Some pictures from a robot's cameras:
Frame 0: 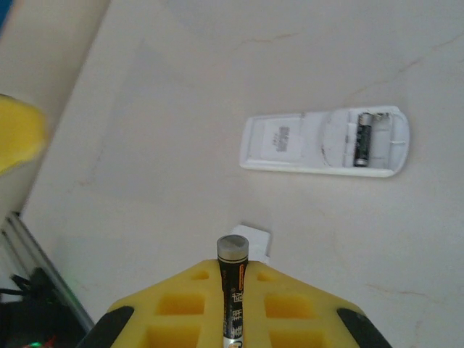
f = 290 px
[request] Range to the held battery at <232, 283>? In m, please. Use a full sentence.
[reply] The held battery at <232, 283> sits 0.090 metres from the camera.
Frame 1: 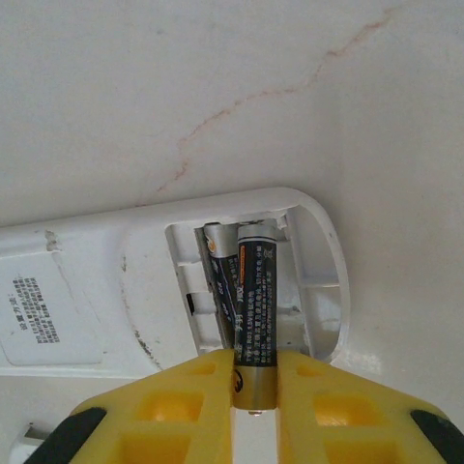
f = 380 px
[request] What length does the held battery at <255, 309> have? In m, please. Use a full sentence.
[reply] The length of the held battery at <255, 309> is about 0.043 metres.
